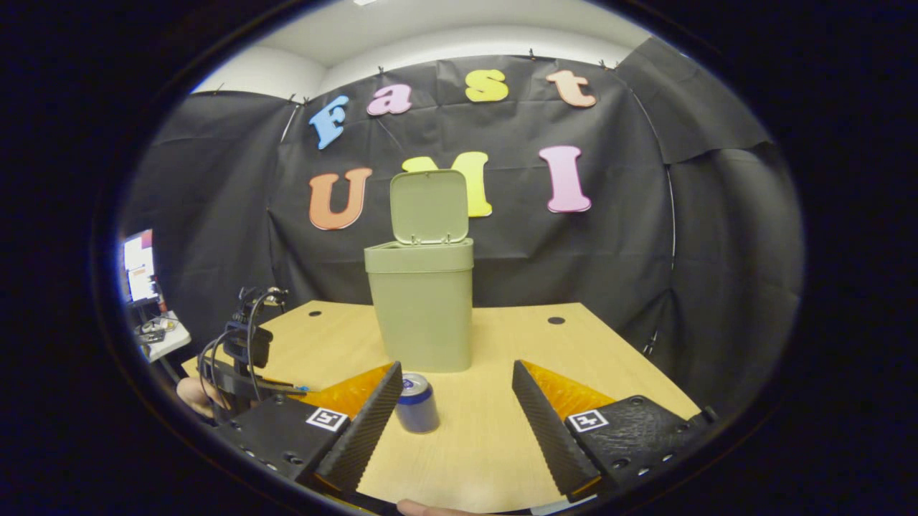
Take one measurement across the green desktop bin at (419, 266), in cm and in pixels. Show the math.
True size ≈ 19.1 cm
Opposite edges: (366, 271), (471, 271)
Apparent size = 471 - 366 = 105 px
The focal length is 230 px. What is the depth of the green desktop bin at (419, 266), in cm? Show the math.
Distance from the camera = focal length · true size / apparent size = 230 · 19.1 / 105 = 41.8 cm
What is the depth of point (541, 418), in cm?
8.2
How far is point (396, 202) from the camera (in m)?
0.544
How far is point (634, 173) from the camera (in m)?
0.628
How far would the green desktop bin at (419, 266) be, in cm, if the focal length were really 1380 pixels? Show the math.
Distance from the camera = focal length · true size / apparent size = 1380 · 19.1 / 105 = 251.0 cm
